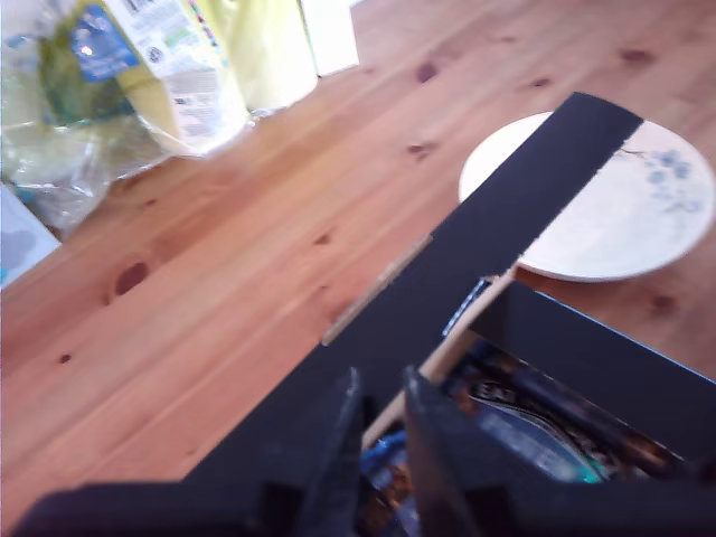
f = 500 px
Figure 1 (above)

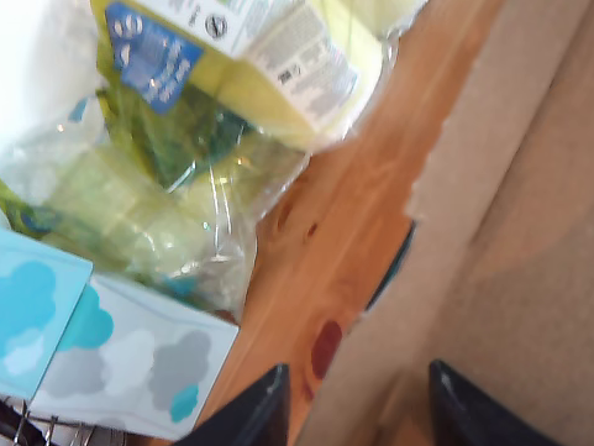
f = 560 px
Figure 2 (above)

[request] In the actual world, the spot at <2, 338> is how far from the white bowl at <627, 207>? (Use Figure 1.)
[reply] About 57.4 cm
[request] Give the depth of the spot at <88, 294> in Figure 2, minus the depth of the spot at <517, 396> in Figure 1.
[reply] 11.9 cm
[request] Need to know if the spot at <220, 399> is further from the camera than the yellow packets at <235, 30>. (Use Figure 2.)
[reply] Yes
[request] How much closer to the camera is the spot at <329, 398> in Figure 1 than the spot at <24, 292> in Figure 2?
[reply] 26.0 cm
